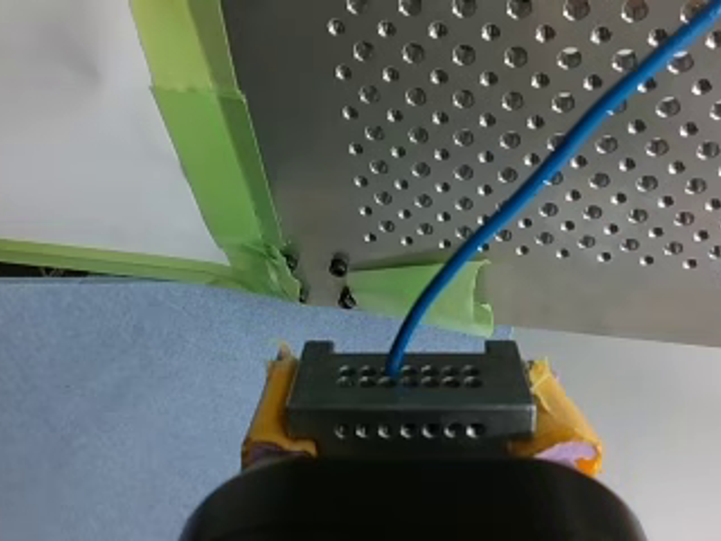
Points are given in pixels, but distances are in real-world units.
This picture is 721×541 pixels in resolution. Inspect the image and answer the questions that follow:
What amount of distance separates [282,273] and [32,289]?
7.53 inches

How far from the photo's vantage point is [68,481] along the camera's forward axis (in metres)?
0.603

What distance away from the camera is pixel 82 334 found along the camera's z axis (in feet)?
1.652

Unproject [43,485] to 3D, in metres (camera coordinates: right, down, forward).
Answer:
(-0.276, 0.188, 0.607)

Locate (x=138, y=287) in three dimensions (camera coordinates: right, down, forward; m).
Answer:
(-0.151, 0.012, 0.472)

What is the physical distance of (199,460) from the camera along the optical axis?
1.955ft

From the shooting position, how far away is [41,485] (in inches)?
23.88

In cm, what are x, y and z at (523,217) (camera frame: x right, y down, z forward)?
(8.2, -2.7, 33.8)

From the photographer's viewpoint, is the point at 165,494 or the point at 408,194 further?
the point at 165,494

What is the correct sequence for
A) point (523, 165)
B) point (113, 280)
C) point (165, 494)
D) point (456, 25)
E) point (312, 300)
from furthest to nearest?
point (165, 494) → point (113, 280) → point (312, 300) → point (523, 165) → point (456, 25)

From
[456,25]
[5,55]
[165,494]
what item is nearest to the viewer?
[456,25]

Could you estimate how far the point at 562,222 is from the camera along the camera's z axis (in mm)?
335

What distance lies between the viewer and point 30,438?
569 millimetres

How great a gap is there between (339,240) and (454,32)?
0.145 m

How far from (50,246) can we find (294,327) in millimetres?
167

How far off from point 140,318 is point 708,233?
37.0cm

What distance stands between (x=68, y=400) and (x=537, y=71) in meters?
0.442

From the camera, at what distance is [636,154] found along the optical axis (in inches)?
11.61

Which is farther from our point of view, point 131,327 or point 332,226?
point 131,327

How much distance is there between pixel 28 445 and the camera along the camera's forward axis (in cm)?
57.4

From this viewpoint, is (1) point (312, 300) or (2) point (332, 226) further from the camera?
(1) point (312, 300)

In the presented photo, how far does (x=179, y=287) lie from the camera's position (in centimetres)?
46.8

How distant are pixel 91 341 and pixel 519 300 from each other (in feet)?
1.027
